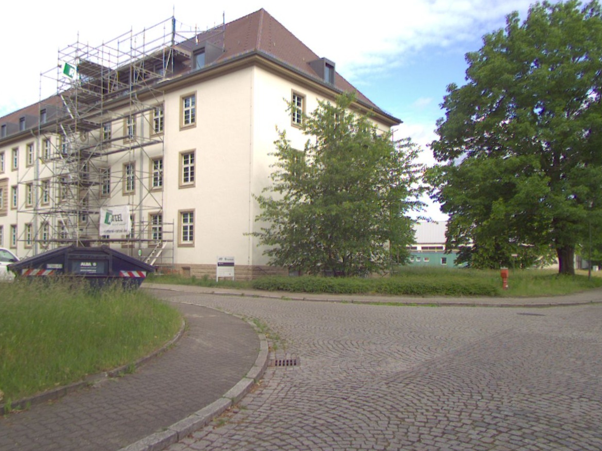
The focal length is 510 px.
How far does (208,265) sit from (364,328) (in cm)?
1957

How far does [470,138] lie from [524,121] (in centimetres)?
1264

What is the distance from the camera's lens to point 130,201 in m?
29.4

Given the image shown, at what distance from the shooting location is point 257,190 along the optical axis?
28.1 m

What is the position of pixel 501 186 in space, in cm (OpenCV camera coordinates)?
(1313, -247, 3678)

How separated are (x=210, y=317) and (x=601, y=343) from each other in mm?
7638

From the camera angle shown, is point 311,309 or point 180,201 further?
point 180,201

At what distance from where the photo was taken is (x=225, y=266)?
26.0 m

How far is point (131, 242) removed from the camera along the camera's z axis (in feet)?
110

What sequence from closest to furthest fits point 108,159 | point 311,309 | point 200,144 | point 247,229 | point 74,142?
point 311,309 < point 247,229 < point 200,144 < point 108,159 < point 74,142

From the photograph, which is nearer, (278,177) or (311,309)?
(311,309)

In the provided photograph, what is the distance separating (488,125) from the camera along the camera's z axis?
119 feet

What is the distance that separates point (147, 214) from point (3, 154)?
2298cm

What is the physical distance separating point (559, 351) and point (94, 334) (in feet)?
23.4

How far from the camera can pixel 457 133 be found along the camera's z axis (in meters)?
39.2

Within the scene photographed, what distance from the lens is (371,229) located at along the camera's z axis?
1056 inches

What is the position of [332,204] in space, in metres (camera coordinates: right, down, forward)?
(1.29, -0.90, 22.90)

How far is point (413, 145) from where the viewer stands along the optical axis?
26.8 m

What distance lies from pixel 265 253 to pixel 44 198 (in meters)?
24.0

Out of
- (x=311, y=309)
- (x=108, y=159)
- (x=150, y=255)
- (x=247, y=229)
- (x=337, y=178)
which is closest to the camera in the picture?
(x=311, y=309)

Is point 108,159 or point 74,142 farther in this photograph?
point 74,142

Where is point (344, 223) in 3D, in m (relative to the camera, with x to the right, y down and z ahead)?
(1.83, -0.08, 22.99)

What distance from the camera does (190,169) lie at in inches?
1218
